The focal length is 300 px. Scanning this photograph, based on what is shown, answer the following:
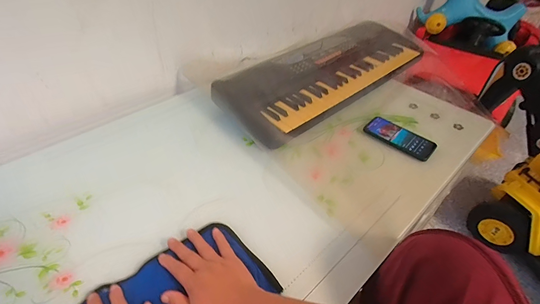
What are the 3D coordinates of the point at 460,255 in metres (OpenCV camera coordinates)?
(0.233, 0.126, 0.364)

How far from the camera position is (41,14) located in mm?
597

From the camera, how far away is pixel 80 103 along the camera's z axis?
72.1 cm

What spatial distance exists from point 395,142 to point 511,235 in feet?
1.813

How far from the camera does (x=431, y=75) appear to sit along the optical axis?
1014mm

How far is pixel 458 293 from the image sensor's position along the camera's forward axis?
36.2cm

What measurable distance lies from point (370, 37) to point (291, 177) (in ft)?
2.168

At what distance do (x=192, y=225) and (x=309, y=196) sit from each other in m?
0.232

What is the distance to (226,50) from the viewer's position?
0.941m

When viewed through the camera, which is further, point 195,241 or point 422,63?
point 422,63

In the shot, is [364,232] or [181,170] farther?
[181,170]

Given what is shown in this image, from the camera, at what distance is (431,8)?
1.544 meters

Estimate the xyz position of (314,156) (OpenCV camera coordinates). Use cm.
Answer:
(10.2, 1.0, 68.3)

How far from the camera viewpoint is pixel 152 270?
0.476 metres

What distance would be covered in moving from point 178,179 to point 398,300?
45.5 cm

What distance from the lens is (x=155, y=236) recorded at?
1.742ft

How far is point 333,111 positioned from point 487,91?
715 mm

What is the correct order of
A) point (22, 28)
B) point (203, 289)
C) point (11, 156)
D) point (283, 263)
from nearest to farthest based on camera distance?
point (203, 289), point (283, 263), point (22, 28), point (11, 156)

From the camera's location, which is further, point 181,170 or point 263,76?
point 263,76

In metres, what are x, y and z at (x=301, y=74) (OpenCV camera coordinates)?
(0.086, -0.212, 0.816)

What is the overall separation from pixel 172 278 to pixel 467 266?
1.340 ft

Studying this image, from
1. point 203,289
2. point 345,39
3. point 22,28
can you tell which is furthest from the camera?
point 345,39

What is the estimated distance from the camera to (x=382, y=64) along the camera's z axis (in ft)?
3.021
